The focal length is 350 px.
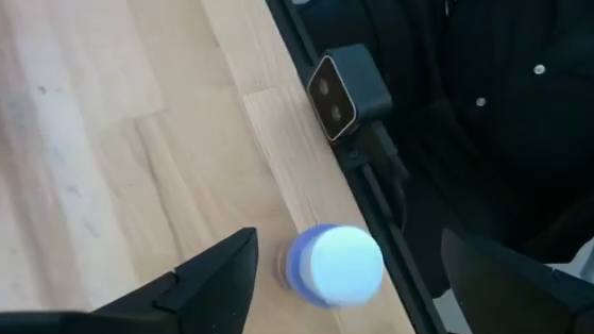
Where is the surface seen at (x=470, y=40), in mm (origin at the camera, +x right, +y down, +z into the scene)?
(254, -184, 492)

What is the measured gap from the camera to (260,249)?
210 mm

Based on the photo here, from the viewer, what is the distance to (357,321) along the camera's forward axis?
208 millimetres

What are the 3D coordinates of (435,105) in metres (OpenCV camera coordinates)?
(0.213, -0.094, 0.521)

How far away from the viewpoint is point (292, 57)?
0.819 feet

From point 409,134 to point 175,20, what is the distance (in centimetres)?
38.9

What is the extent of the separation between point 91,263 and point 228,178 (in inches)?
3.45

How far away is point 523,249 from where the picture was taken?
495 mm

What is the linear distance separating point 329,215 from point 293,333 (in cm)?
7.4

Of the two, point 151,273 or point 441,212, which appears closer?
point 151,273

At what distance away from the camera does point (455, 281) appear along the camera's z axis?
94mm

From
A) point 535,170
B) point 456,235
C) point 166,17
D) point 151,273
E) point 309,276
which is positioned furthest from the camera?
point 535,170

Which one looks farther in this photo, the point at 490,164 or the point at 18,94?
the point at 490,164

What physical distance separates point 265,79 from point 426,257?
0.377 metres

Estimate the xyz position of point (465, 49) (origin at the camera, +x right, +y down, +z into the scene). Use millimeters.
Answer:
(249, -173, 496)

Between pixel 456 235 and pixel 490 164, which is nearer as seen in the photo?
pixel 456 235

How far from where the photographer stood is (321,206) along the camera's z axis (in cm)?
22.4

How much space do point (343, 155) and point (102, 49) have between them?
6.66 inches

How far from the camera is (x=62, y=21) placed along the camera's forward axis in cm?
22.7

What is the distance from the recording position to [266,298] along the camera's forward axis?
0.666 feet

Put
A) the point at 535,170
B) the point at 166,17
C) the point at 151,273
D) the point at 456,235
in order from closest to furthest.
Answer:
1. the point at 456,235
2. the point at 151,273
3. the point at 166,17
4. the point at 535,170

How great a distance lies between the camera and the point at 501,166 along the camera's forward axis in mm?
487

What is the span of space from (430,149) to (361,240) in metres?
0.433
